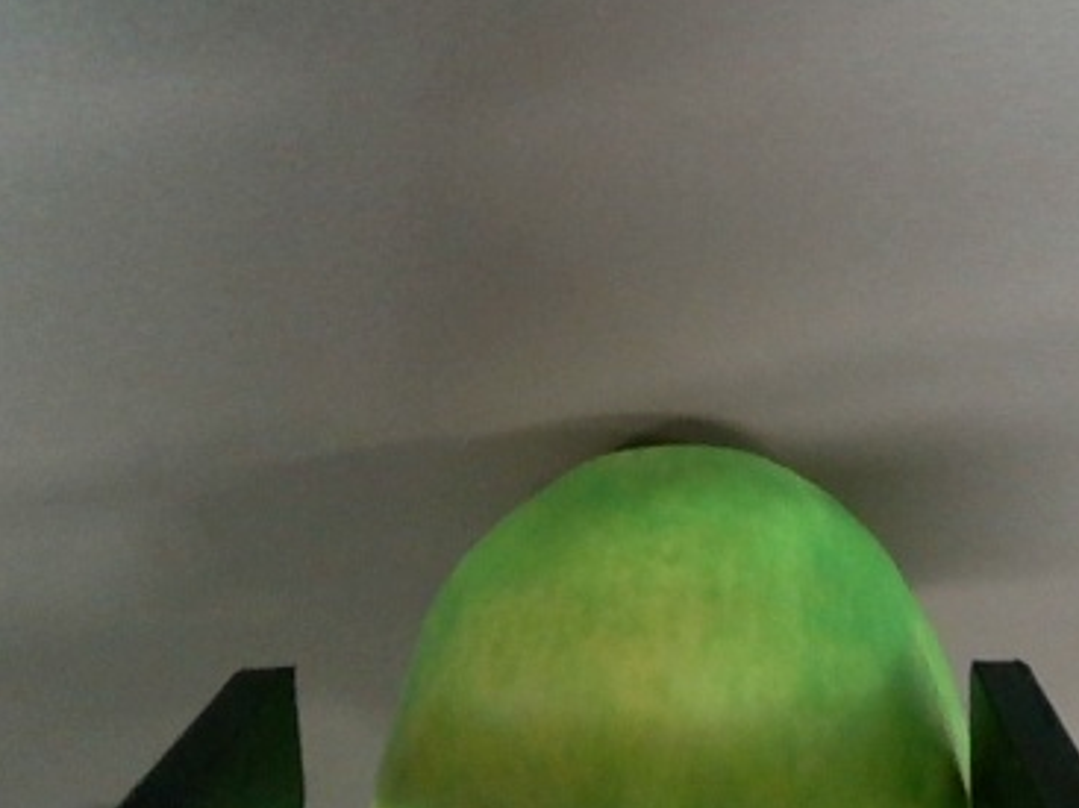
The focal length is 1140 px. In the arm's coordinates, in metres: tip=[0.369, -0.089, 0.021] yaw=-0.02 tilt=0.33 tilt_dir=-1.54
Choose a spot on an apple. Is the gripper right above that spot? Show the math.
Apple: pixel (677, 724)
Spot straight below the gripper: (634, 685)
Offset right in the picture ≈ 0.007 m
Offset up in the picture ≈ 0.022 m (measured in the arm's xy plane; from this camera angle, the point appears below the landing spot)
Picture right, in the arm's axes = (cos(yaw), sin(yaw)) = (cos(-0.02), sin(-0.02)) = (1.000, -0.020)
Picture up, in the arm's axes = (-sin(yaw), cos(yaw)) = (0.020, 1.000)
Move = offset right × picture right + offset up × picture up = 0.007 × (1.000, -0.020) + 0.022 × (0.020, 1.000) = (0.007, 0.022) m
Target = tip + move = (0.369, -0.089) + (0.007, 0.022) = (0.376, -0.067) m
Distance to move = √(0.007² + 0.022²) = 0.023 m
Lined up (within 0.02 m)? 0.023 ≥ 0.02, so no
